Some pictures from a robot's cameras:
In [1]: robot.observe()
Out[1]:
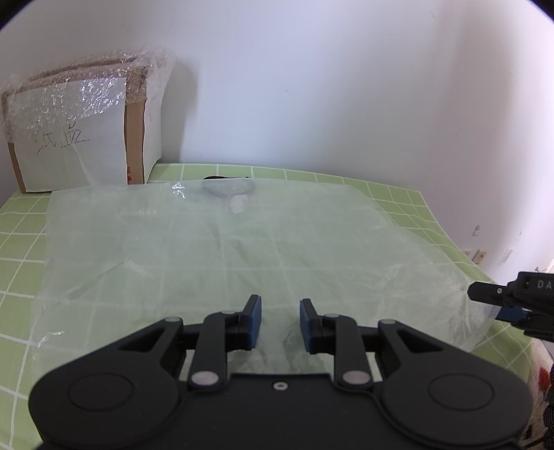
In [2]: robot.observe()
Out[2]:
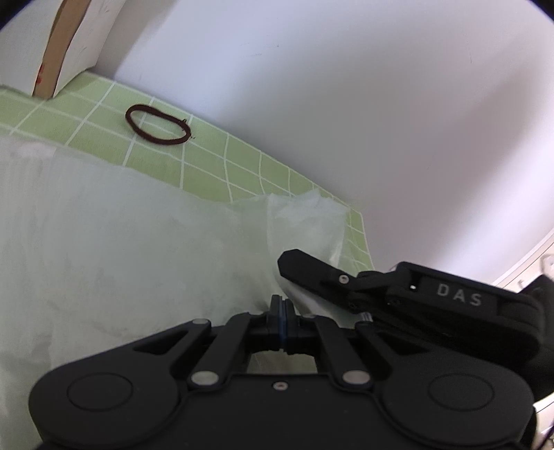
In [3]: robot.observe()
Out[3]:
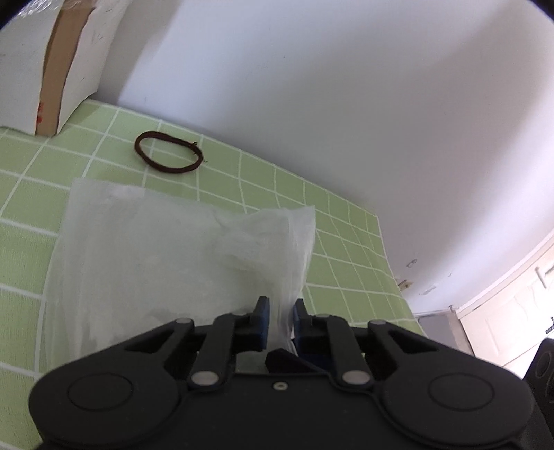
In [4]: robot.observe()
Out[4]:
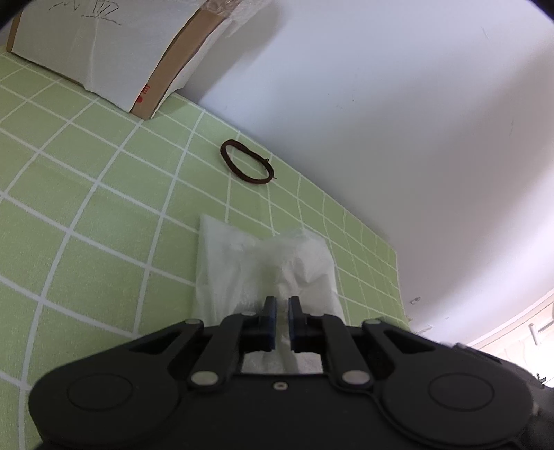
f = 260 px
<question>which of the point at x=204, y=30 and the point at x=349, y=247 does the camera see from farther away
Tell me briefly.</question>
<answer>Probably the point at x=349, y=247.</answer>
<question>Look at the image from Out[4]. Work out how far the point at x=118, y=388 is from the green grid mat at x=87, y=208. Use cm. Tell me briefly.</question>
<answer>10.8 centimetres or so.</answer>
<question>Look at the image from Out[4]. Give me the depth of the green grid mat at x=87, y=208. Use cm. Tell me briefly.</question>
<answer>Somewhere near 11.1 centimetres.</answer>
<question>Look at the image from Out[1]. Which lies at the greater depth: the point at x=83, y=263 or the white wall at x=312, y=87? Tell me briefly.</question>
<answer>The white wall at x=312, y=87, I'd say.</answer>
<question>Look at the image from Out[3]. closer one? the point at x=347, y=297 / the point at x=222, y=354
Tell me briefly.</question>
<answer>Looks like the point at x=222, y=354.</answer>
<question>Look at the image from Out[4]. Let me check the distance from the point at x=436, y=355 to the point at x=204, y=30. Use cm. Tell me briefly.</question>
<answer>Best guess: 20.6 centimetres.</answer>
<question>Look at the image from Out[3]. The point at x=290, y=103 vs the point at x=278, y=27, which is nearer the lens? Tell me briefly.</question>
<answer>the point at x=278, y=27</answer>
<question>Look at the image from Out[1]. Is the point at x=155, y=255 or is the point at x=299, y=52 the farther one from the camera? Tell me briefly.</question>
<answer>The point at x=299, y=52, by depth.</answer>
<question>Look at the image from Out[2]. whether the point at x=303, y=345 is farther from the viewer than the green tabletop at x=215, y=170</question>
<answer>no</answer>
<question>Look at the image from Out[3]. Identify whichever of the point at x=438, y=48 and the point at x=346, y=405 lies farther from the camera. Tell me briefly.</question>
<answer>Probably the point at x=438, y=48.</answer>
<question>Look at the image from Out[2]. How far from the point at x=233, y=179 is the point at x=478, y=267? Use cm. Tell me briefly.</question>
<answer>It's about 109.5 centimetres.</answer>
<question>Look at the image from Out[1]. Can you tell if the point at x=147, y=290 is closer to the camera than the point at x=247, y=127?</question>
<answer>yes</answer>
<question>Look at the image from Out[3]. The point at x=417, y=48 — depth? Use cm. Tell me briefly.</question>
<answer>20.9 centimetres or so.</answer>
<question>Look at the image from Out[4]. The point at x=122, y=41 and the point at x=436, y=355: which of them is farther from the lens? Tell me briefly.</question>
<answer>The point at x=122, y=41 is farther.</answer>
